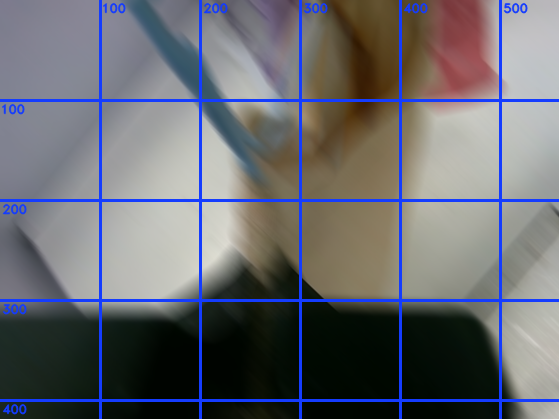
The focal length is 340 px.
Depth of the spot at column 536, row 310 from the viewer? Roughly 39.9 cm from the viewpoint.
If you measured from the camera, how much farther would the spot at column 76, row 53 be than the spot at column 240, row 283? It's 50.0 cm farther away.
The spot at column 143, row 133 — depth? It's about 66.7 cm away.
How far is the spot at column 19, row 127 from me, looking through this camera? I'd say 60.6 cm.
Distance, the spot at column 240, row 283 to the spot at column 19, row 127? roughly 70.2 cm
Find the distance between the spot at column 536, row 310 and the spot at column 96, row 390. About 50.1 cm apart.
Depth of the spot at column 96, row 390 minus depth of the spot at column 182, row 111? About -61.7 cm.
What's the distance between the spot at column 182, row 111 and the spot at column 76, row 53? Around 20.4 cm.
